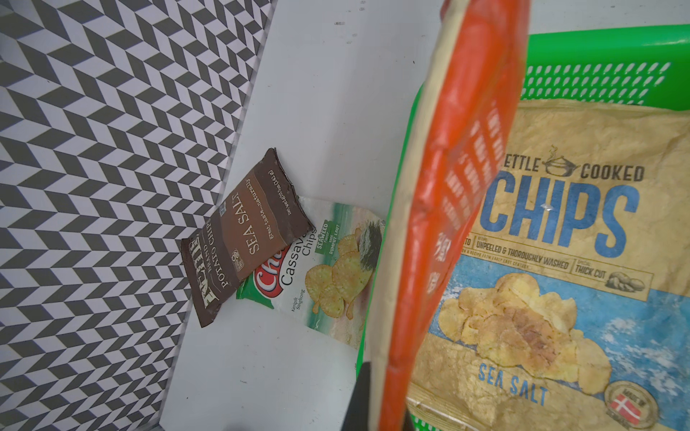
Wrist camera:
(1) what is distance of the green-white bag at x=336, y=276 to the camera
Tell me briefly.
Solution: 379mm or so.
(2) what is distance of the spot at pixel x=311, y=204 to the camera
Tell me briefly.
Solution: 392mm or so.
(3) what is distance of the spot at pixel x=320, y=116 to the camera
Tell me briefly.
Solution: 411mm or so.
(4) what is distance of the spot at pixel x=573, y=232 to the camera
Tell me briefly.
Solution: 205mm or so.
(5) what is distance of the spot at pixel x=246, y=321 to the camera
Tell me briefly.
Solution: 448mm or so.
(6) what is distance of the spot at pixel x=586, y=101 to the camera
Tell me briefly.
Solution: 228mm or so.
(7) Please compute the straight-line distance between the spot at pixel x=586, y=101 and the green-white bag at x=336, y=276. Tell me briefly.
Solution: It's about 346mm.
